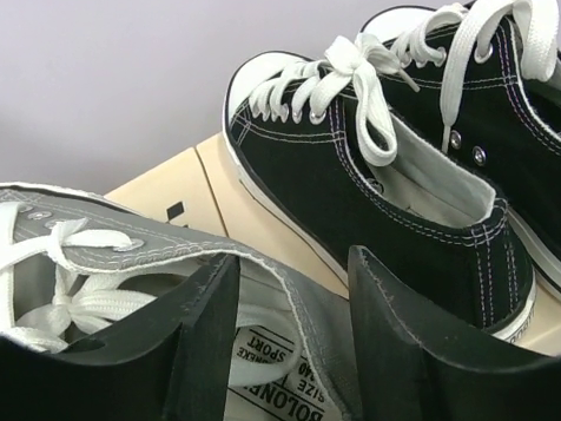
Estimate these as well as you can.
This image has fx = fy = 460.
In this photo, of the grey shoe at 58,260 and the spot at pixel 473,65, the one closer to the camera is the grey shoe at 58,260.
In this photo, of the spot at pixel 109,369 and the spot at pixel 437,243, the one closer to the camera is the spot at pixel 109,369.
In this photo, of the spot at pixel 288,135 and the spot at pixel 364,27, the one closer to the camera is the spot at pixel 288,135.
Along the camera's viewing axis, the spot at pixel 43,198 is 7.5 in out.
The camera depth at the spot at pixel 46,209 is 7.3 in.
The segment joining the grey shoe at 58,260 and the spot at pixel 46,209 has a length of 1.3 in.
